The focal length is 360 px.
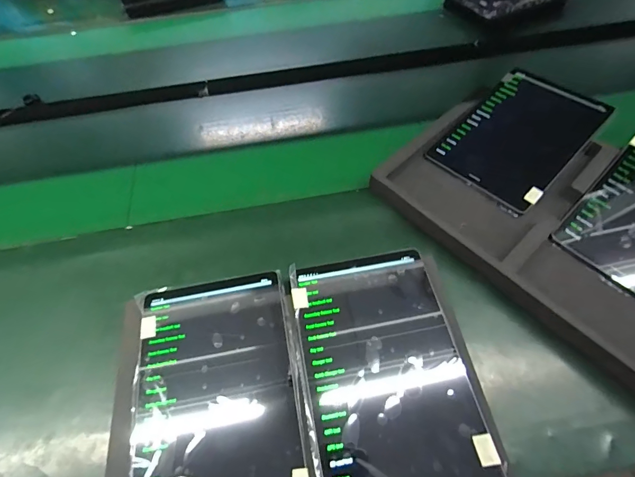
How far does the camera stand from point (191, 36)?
938 mm

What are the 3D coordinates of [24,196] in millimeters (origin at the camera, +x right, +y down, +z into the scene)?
(-476, -68, 566)

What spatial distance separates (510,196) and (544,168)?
0.231 feet

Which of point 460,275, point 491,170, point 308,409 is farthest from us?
point 491,170

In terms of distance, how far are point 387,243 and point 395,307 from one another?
0.123 m

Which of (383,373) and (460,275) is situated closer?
(383,373)

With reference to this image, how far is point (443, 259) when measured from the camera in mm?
494

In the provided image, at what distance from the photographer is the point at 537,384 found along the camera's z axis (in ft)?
1.351

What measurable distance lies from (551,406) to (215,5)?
106.3cm

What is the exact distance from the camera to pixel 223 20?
0.925 meters

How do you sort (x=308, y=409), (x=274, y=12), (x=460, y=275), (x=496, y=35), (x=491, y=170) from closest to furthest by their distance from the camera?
(x=308, y=409)
(x=460, y=275)
(x=491, y=170)
(x=496, y=35)
(x=274, y=12)

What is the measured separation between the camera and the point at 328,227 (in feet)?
1.762

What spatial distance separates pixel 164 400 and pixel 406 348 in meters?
0.264

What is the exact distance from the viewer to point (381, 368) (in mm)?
392

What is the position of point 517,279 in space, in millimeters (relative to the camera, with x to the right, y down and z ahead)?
(244, 49, 450)

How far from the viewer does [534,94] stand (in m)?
0.589

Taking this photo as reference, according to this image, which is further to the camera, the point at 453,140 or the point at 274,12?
the point at 274,12

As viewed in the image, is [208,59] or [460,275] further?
[208,59]

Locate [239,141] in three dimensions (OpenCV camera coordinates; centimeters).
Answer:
(-13.9, -17.3, 62.9)

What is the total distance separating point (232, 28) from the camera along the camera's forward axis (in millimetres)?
937

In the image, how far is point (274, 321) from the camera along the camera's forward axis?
0.420 m

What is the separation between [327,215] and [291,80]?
1.096ft

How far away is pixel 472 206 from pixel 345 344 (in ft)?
0.898
